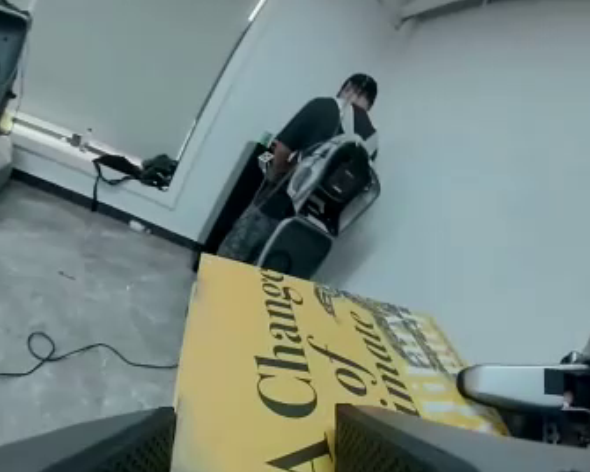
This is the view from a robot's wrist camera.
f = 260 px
How far is the yellow book located at (x=296, y=405) from where the picture was taken?
Answer:
0.3 ft
How far is pixel (x=55, y=76) from where the picture was taken?
Answer:
4.9 ft
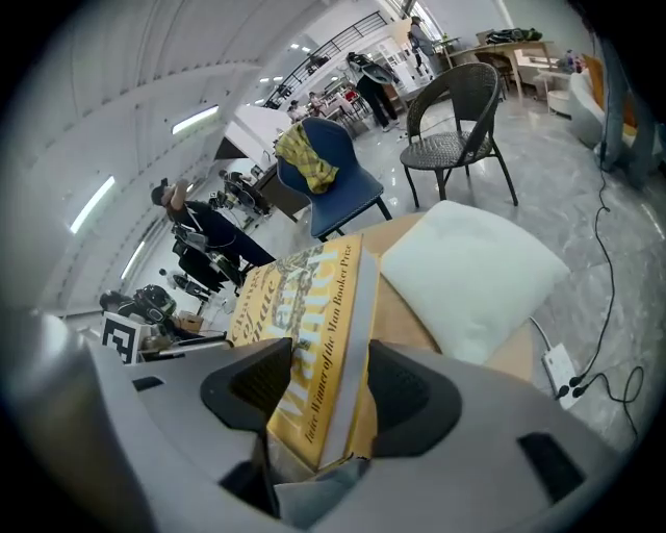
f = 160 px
How far is the book located at (x=313, y=313) from where the picture was taken?
Answer:
0.3 ft
How far is pixel (x=208, y=280) from where the picture was taken?
Answer:
6.1 ft
